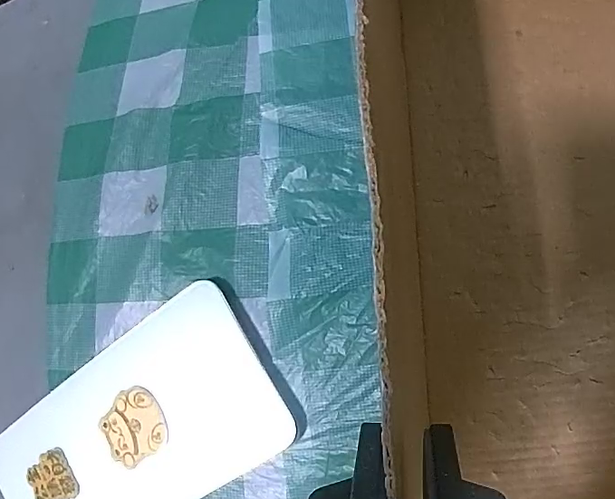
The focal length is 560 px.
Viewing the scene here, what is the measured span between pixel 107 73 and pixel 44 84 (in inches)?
1.80

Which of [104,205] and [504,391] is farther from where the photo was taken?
[104,205]

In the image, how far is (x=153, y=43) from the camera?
10.47 inches

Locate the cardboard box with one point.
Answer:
(402,250)

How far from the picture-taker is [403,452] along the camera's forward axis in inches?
4.23

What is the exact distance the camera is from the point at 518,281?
0.198m

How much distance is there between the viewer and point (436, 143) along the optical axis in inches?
8.50

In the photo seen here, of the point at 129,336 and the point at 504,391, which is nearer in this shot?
the point at 504,391

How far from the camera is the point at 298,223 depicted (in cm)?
22.6

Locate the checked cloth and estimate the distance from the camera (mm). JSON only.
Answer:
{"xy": [212, 65], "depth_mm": 253}

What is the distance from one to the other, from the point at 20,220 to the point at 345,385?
190 millimetres

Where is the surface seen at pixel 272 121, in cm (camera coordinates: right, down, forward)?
(-1.6, -5.5, 23.8)

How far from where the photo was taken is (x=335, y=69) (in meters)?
0.236

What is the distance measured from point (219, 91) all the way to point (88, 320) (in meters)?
0.120

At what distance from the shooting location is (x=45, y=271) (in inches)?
10.11

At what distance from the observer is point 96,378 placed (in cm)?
23.4

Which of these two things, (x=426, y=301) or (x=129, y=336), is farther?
(x=129, y=336)

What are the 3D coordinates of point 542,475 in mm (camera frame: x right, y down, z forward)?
(85, 84, 181)

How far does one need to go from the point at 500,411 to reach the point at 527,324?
0.112 feet
